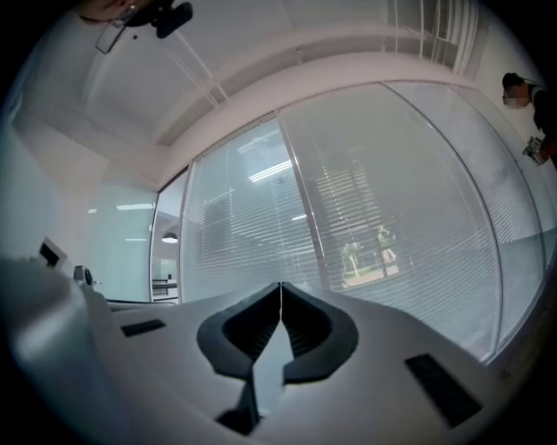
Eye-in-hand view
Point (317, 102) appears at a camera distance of 0.918m.
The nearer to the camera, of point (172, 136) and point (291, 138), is point (291, 138).
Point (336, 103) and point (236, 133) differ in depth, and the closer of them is point (336, 103).
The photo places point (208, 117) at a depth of 1.749m.
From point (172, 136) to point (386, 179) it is 3.574m.
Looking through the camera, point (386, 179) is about 0.582m away.
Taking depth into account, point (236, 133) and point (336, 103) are 1.002m apart.
